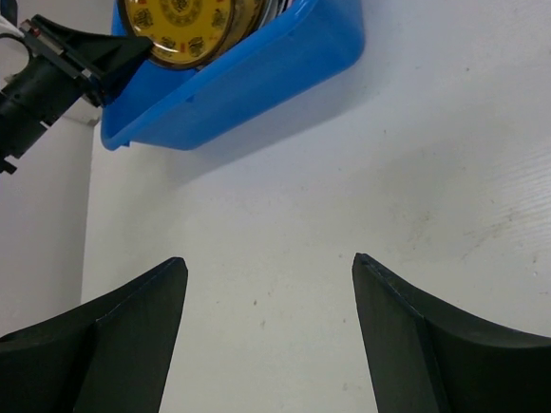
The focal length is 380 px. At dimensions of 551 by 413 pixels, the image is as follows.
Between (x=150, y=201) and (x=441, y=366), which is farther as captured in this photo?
(x=150, y=201)

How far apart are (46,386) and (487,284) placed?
0.972 ft

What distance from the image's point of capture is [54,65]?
402mm

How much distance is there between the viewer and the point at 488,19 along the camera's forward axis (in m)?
0.315

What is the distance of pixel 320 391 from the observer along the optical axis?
1.177 feet

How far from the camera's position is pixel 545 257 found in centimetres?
25.7

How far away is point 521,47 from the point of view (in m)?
0.293

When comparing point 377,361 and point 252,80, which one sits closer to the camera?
point 377,361

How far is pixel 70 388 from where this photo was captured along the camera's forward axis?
0.224 ft

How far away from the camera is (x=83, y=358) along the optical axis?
72 mm

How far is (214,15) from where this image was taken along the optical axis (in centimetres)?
44.0

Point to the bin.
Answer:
(290, 60)

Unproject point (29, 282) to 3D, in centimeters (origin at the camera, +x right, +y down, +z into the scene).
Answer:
(-53.2, 16.4, 81.0)

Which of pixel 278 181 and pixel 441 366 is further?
pixel 278 181

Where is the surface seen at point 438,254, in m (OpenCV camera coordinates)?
(0.135, 0.040, 0.308)

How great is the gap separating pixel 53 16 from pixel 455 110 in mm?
683

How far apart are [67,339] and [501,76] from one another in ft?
1.131

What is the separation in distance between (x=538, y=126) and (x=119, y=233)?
68.2 centimetres
